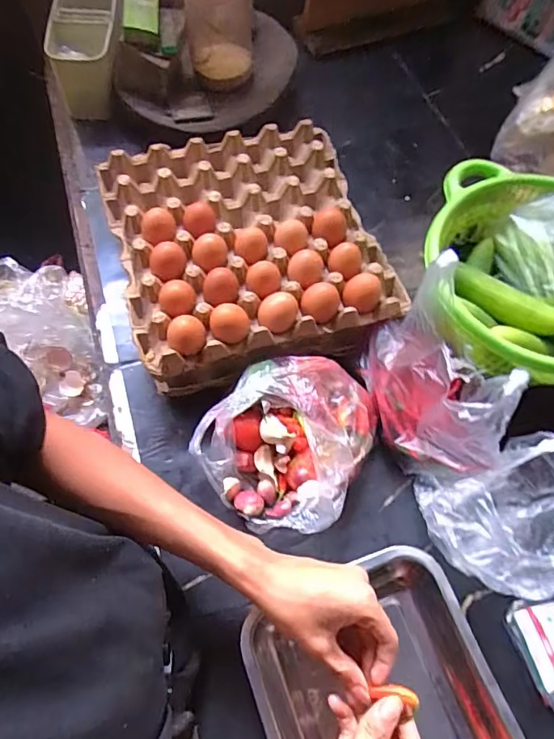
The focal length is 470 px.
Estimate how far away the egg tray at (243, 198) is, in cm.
59.2
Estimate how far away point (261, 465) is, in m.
0.440
